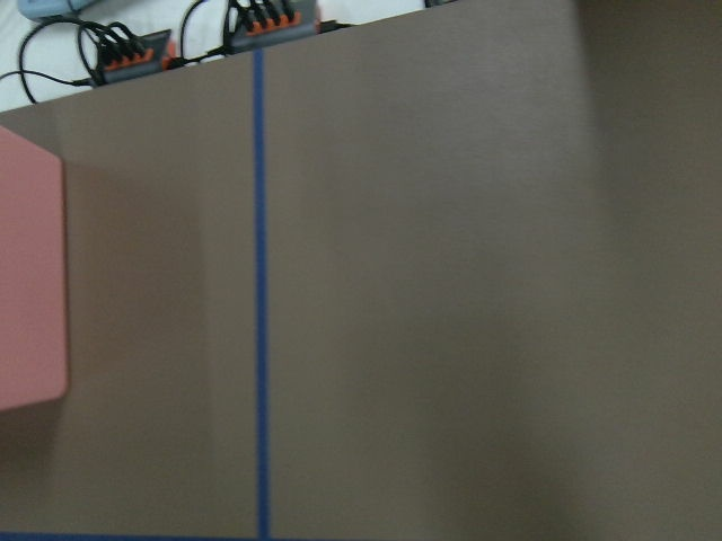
* **the surface at (193, 498) distance to camera:** 40 centimetres.
* **the surface at (143, 298) / the surface at (193, 498) distance:** 17 centimetres.
* **the surface at (143, 298) distance from lens:** 44 centimetres.
* **distance camera to the surface at (700, 162):** 34 centimetres.
